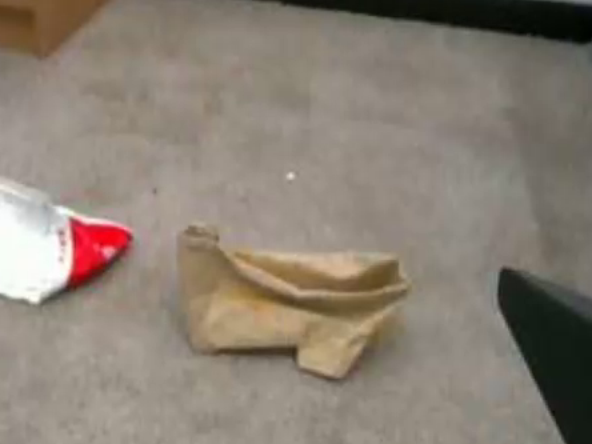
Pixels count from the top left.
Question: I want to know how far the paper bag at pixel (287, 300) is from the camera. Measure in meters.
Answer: Looks like 0.537 meters.

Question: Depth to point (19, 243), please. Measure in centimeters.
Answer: 56.0 centimeters or so.

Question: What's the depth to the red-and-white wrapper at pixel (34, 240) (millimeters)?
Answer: The camera is 562 millimeters from the red-and-white wrapper at pixel (34, 240).

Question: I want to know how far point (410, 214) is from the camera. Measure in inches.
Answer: The depth is 28.5 inches.

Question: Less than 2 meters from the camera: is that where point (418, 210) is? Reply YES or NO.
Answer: YES

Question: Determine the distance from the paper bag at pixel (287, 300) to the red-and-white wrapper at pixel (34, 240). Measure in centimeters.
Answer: I get 23.0 centimeters.

